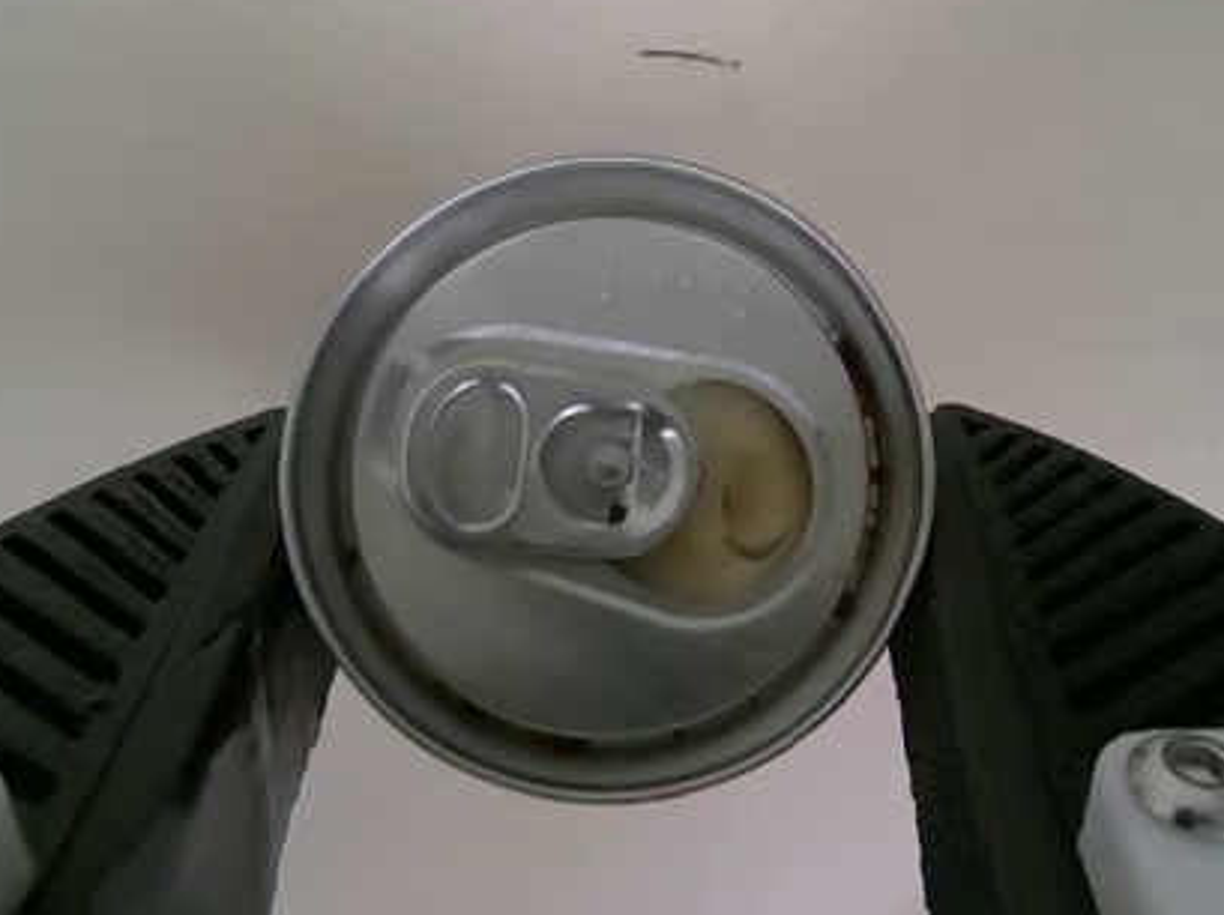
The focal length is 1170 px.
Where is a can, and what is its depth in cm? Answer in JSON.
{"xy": [609, 461], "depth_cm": 10.5}
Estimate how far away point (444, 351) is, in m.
0.11
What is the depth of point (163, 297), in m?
0.24
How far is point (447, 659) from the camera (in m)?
0.10
